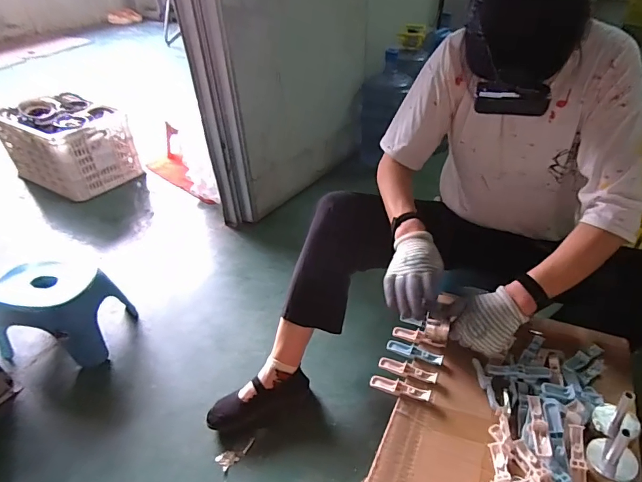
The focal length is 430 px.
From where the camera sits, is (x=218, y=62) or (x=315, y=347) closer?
(x=315, y=347)

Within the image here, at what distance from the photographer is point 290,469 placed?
88.8 centimetres

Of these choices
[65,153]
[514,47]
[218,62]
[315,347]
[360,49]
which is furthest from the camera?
[360,49]

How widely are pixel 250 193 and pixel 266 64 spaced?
405 millimetres

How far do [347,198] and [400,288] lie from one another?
0.311m

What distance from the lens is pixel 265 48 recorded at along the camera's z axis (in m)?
1.345

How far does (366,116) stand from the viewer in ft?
6.247

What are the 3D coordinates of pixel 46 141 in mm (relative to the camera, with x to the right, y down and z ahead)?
(-879, -312, 1485)

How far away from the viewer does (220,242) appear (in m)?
1.505

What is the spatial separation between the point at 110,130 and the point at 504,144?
1.379m

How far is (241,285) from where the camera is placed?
51.67 inches

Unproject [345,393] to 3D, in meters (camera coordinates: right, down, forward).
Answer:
(0.063, 0.378, 1.024)

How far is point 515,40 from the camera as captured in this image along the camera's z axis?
1.974ft

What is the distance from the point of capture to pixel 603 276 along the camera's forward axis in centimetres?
79.9

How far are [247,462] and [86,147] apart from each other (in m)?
1.200

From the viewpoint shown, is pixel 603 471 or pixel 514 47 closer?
pixel 603 471

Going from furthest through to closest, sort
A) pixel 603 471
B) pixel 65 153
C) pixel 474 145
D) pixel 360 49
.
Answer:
pixel 360 49, pixel 65 153, pixel 474 145, pixel 603 471

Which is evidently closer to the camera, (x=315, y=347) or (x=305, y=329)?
(x=305, y=329)

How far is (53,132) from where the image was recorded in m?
1.486

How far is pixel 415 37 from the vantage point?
7.191 ft

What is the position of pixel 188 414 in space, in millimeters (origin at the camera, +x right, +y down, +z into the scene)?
(-317, 421, 1027)

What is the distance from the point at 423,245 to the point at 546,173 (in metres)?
0.310

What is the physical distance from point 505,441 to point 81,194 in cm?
154.5
